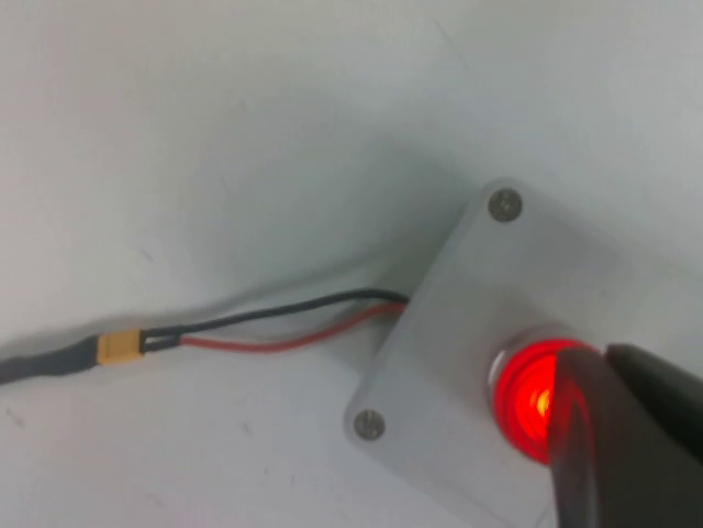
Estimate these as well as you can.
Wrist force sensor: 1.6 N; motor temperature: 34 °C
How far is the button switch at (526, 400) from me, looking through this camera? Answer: It's roughly 13.6 centimetres from the lens.
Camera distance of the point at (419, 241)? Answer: Maybe 22.3 centimetres.
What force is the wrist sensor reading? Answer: The wrist force sensor reads 1.6 N.
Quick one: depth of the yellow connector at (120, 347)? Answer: Estimated at 23.4 centimetres.
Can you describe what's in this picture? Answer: A grey box with a glowing red round button sits on a pale surface, with red and black wires running to a yellow connector and dark gripper fingers at the lower right.
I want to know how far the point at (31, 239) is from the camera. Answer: Its depth is about 24.7 centimetres.
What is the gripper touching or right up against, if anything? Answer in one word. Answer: Button
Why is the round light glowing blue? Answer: It's glowing red, not blue.
